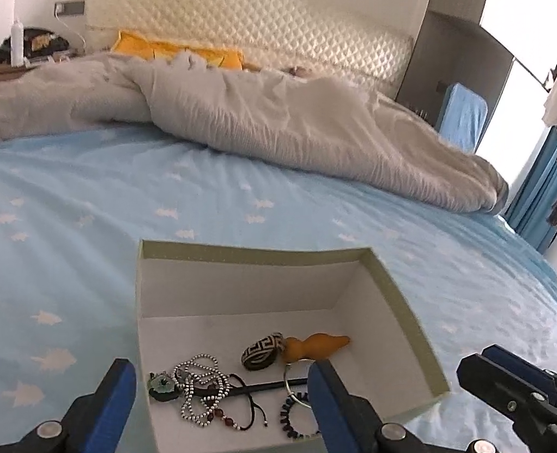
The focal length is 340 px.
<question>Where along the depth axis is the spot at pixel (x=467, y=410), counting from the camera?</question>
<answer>Approx. 13.5 in.</answer>
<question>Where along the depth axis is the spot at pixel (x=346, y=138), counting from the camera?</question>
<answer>Approx. 30.4 in.</answer>
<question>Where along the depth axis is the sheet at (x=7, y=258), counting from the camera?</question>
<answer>Approx. 12.4 in.</answer>
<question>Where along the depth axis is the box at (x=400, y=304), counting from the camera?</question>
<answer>Approx. 12.2 in.</answer>
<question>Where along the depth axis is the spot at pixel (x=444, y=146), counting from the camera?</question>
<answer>Approx. 38.5 in.</answer>
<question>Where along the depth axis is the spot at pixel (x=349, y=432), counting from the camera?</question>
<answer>Approx. 2.9 in.</answer>
